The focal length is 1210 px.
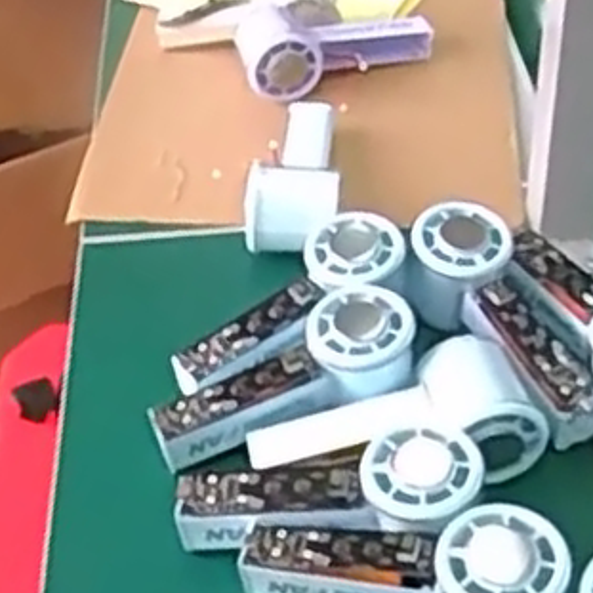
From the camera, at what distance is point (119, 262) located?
2.643 ft

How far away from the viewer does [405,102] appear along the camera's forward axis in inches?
34.37

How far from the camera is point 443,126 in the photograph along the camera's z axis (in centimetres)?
85.9

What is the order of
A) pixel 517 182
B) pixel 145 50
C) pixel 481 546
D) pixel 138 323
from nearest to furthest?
pixel 481 546 < pixel 138 323 < pixel 517 182 < pixel 145 50

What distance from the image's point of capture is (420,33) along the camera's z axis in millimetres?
916

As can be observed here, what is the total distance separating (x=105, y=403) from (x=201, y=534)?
153 mm

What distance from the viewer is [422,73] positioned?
2.990ft

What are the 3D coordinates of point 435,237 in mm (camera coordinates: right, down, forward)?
(81, -35, 710)

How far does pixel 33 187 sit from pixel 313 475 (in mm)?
824

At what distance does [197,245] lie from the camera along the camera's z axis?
802 millimetres

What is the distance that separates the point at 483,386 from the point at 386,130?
0.904 feet

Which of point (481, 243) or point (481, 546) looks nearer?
point (481, 546)

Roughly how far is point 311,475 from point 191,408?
0.278 ft

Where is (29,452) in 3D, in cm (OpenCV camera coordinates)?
(-20.6, 12.0, 94.5)

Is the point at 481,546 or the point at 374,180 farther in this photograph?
the point at 374,180

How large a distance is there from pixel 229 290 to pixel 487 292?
175mm

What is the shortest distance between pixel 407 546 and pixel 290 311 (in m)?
0.169

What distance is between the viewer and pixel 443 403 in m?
0.661

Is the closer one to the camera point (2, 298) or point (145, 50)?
point (145, 50)

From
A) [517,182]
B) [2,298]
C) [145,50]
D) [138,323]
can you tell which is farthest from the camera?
[2,298]

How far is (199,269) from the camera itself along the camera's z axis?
2.602 ft

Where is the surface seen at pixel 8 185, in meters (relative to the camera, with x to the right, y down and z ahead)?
(-0.327, -0.124, 1.360)

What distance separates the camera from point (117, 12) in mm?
1030
